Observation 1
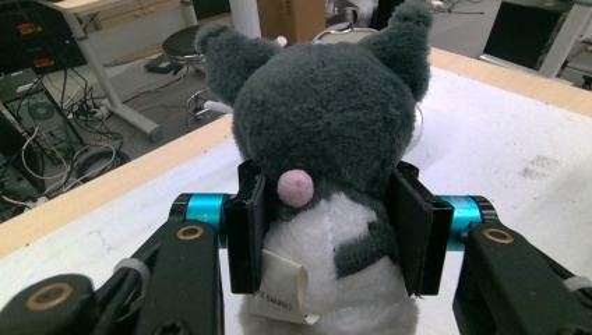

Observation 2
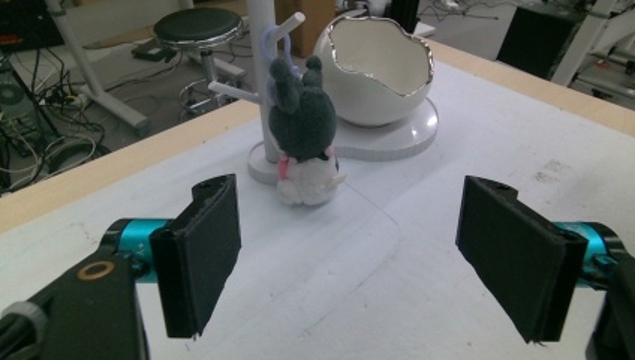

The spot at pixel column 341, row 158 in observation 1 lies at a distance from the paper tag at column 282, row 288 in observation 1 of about 1.5 inches.
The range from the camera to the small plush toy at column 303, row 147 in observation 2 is 10.6 inches.
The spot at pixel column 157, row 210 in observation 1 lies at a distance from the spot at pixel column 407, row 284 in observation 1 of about 11.5 inches.
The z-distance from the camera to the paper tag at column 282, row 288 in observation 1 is 3.1 inches.
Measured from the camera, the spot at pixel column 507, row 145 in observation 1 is 14.1 inches away.
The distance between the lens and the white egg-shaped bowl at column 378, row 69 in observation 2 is 15.6 inches.
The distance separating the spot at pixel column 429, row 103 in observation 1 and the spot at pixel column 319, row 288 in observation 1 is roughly 16.4 inches.
